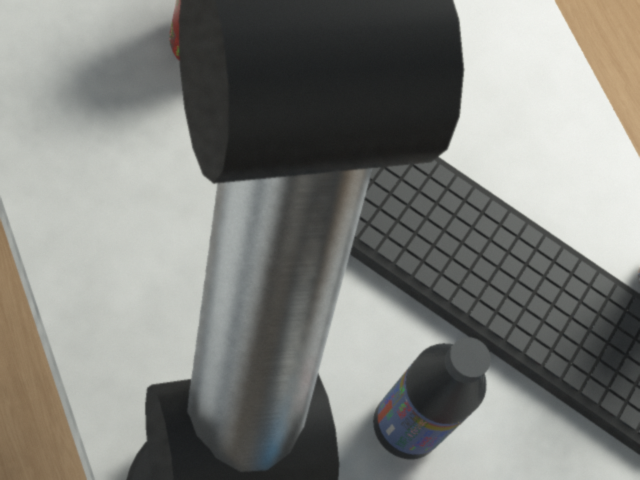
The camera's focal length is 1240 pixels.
Find the distance between the bottle @ column 432, row 398 and the camera.
A. 155 inches B. 74 inches C. 35 inches
Answer: C
Find the distance between the keyboard @ column 508, row 288 and the camera.
A. 42 inches B. 67 inches
Answer: A
Find the distance between the point at column 610, row 363 and the camera.
A. 194 inches B. 90 inches C. 419 inches D. 42 inches
Answer: D
Find the distance between the point at column 615, row 315 and the camera.
A. 200 inches B. 71 inches C. 43 inches D. 119 inches
Answer: C
Find the distance between the point at column 403, row 239 and the camera.
A. 29 inches B. 42 inches C. 21 inches D. 60 inches
Answer: B
Find the distance between the point at column 285, row 443 and the camera.
A. 30 inches B. 18 inches
Answer: A
Find the distance between the point at column 614, row 324 and the camera.
A. 5 inches B. 43 inches C. 21 inches D. 11 inches
Answer: B
